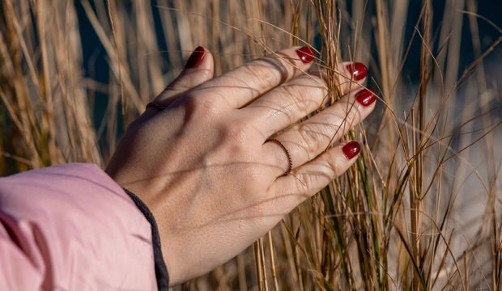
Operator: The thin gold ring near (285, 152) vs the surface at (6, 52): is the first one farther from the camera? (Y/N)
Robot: N
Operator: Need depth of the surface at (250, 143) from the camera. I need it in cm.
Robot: 58.4 cm.
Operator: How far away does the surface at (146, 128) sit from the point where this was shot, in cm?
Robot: It's roughly 59.5 cm from the lens.
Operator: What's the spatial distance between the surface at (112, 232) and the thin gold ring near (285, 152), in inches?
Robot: Estimated: 4.9 in.
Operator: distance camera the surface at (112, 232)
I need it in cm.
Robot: About 50.8 cm.
